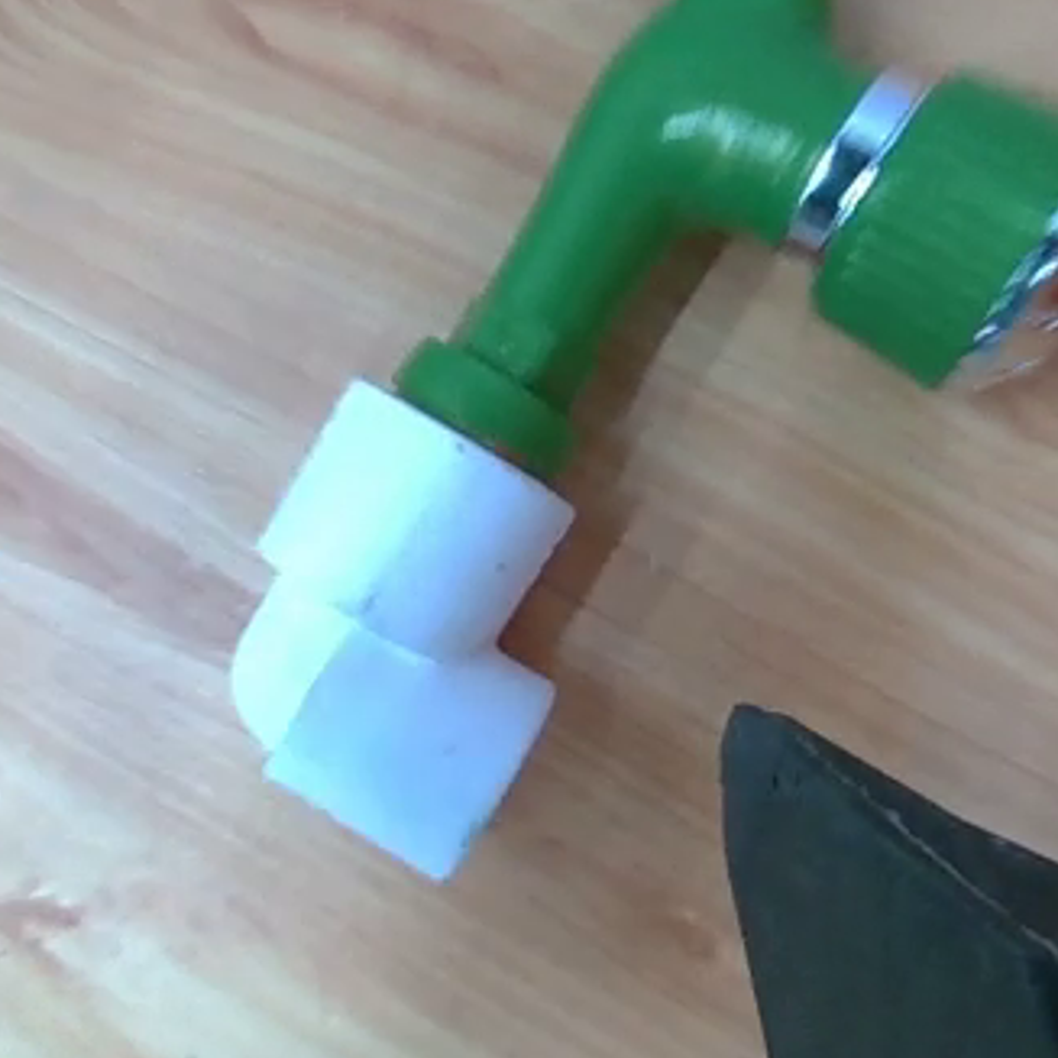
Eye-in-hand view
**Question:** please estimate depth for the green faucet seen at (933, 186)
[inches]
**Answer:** around 6.8 inches

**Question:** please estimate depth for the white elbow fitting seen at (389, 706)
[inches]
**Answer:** around 7.6 inches

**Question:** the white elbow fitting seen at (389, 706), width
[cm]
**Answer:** around 4.7 centimeters

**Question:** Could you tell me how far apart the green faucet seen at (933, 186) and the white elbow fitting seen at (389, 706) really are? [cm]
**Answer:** around 9.7 centimeters

